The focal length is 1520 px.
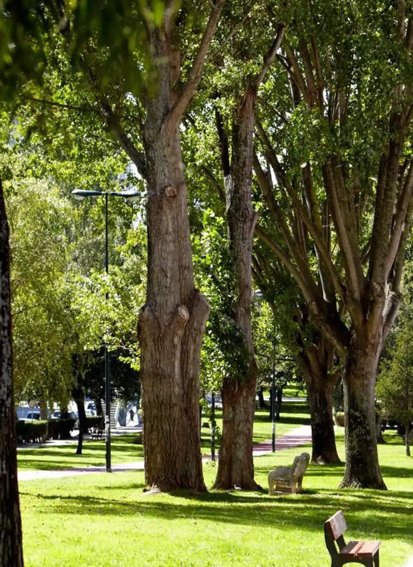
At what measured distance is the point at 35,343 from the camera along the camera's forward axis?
5294 centimetres

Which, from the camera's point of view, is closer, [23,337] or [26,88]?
[26,88]

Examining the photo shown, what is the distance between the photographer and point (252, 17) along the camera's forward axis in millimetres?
27434

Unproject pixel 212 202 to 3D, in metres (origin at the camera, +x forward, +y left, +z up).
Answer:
(37.98, -0.15, 2.02)

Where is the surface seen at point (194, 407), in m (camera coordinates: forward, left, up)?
(27.85, 0.22, -2.28)

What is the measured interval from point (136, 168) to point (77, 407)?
45.8 meters

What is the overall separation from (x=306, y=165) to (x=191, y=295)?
8.07 metres

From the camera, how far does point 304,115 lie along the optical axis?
98.1ft

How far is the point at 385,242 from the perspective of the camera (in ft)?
106

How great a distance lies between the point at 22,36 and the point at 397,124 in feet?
86.6

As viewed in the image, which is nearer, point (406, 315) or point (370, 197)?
point (370, 197)

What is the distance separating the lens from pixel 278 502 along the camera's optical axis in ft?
91.7

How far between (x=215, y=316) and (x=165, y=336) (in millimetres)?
4488

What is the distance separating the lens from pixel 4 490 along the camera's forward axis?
937 cm

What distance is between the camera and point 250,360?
31.7m

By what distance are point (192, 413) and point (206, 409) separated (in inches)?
1773

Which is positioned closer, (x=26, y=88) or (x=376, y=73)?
(x=26, y=88)

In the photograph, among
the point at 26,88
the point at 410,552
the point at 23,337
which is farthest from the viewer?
the point at 23,337

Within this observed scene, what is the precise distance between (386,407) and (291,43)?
107ft

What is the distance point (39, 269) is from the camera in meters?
53.3

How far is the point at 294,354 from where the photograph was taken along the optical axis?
45336 millimetres

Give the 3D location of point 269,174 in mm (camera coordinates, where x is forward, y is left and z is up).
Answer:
(36527, -1520, 2611)

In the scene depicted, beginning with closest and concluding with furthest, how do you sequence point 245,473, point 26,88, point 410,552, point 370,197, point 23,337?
point 26,88, point 410,552, point 245,473, point 370,197, point 23,337
